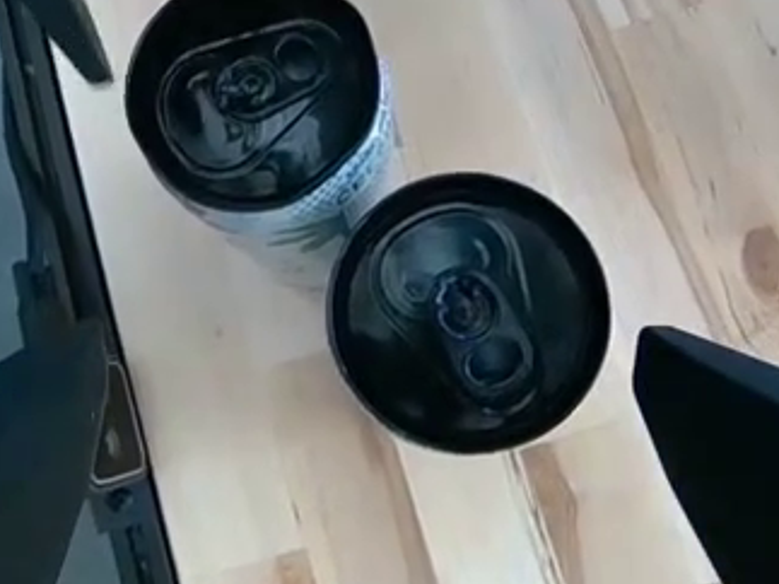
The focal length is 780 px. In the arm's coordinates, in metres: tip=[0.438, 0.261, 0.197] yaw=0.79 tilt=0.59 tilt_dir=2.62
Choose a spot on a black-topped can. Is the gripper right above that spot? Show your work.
Black-topped can: at (471, 314)
Spot straight below the gripper: (409, 360)
Offset right in the picture: about 0.013 m
Offset up in the picture: about 0.008 m
Picture right, in the arm's axes = (cos(yaw), sin(yaw)) = (cos(0.79), sin(0.79)) = (0.704, 0.710)
Picture up, in the arm's axes = (-sin(yaw), cos(yaw)) = (-0.710, 0.704)
Move = offset right * picture right + offset up * picture up = 0.013 * (0.704, 0.710) + 0.008 * (-0.710, 0.704) = (0.003, 0.015) m
New position = tip + move = (0.438, 0.261) + (0.003, 0.015) = (0.441, 0.276) m
Distance to move = sqrt(0.003^2 + 0.015^2) = 0.015 m
Lined up (within 0.02 m)? 0.015 < 0.02, so yes
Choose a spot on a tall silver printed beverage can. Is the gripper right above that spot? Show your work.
Tall silver printed beverage can: at (256, 83)
Spot straight below the gripper: (409, 360)
Offset right in the picture: about -0.030 m
Offset up in the picture: about 0.057 m
Picture right, in the arm's axes = (cos(yaw), sin(yaw)) = (cos(0.79), sin(0.79)) = (0.704, 0.710)
Picture up, in the arm's axes = (-sin(yaw), cos(yaw)) = (-0.710, 0.704)
Move = offset right * picture right + offset up * picture up = -0.030 * (0.704, 0.710) + 0.057 * (-0.710, 0.704) = (-0.062, 0.019) m
New position = tip + move = (0.438, 0.261) + (-0.062, 0.019) = (0.376, 0.280) m
Distance to move = sqrt((-0.062)^2 + 0.019^2) = 0.065 m
Lined up (within 0.02 m)? 0.065 >= 0.02, so no
